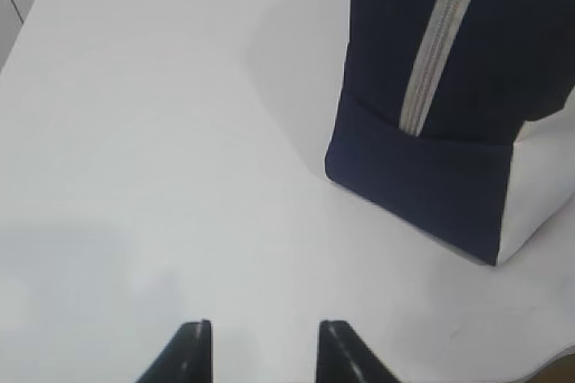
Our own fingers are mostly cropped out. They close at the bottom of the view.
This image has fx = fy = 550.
[INFO] vertical error from the gripper's centerline to the grey zipper at pixel <415, 114>, wrist view: Up by 2.7 centimeters
[INFO] the grey zipper at pixel <415, 114> camera depth: 26.4 centimeters
[INFO] the grey zipper at pixel <415, 114> lateral side relative to the gripper: Right
